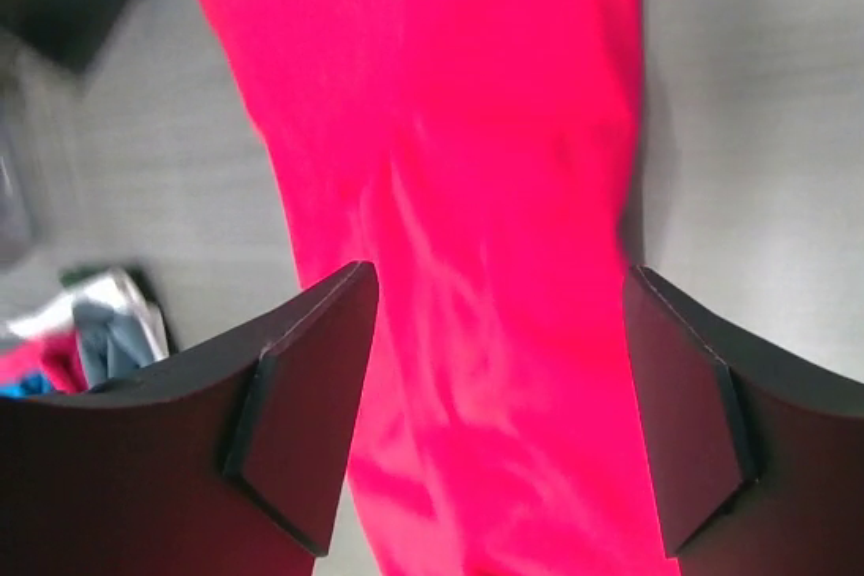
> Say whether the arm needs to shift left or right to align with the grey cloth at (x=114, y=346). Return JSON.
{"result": "left"}
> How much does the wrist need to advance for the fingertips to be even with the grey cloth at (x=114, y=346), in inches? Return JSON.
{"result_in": 3.7}
